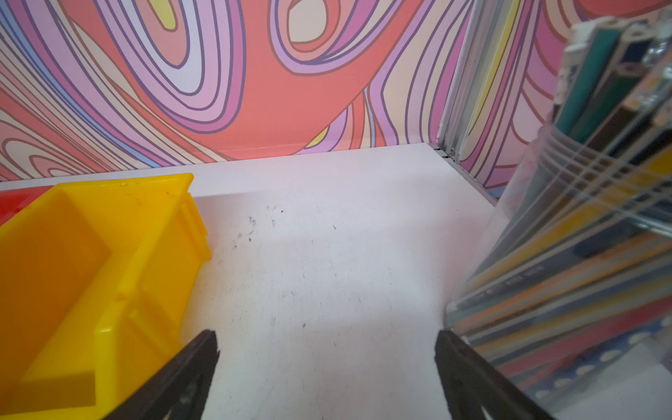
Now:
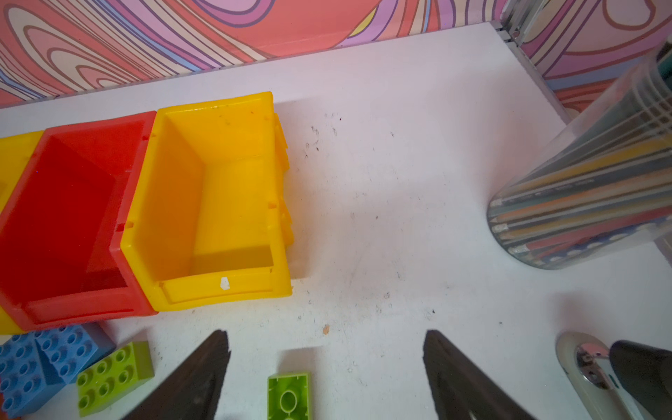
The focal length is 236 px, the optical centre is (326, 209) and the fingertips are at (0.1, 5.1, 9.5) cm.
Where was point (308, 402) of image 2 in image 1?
out of view
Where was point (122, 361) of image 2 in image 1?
out of view
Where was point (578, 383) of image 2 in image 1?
out of view
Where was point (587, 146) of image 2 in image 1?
[519, 221]
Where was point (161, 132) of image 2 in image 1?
[43, 205]
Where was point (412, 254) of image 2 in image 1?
[345, 383]
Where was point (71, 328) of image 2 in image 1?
out of view
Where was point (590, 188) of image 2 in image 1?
[544, 278]
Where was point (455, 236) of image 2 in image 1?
[405, 354]
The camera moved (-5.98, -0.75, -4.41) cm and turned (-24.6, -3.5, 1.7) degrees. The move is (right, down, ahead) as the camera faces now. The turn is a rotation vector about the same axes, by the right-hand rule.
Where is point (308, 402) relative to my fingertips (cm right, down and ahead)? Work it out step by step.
Same point in image 1: out of view, so can't triangulate
Depth by eye ≈ 18.2 cm
Right of the camera ≈ -1.4 cm
Down from the camera ≈ 13.9 cm
From the fingertips = (right, down, depth) - fingertips = (-1.4, 13.9, 18.2) - (0.1, 5.1, 9.5) = (-1.5, 8.8, 8.7) cm
Is that point where the fingertips would close? no
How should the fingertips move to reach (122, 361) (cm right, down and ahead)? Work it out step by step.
Same point in image 1: out of view, so can't triangulate
Depth by eye ≈ 20.1 cm
Right of the camera ≈ -17.4 cm
Down from the camera ≈ 12.1 cm
From the fingertips = (right, down, depth) - fingertips = (-17.4, 12.1, 20.1) - (0.1, 5.1, 9.5) = (-17.5, 7.0, 10.6) cm
Is that point where the fingertips would close? no
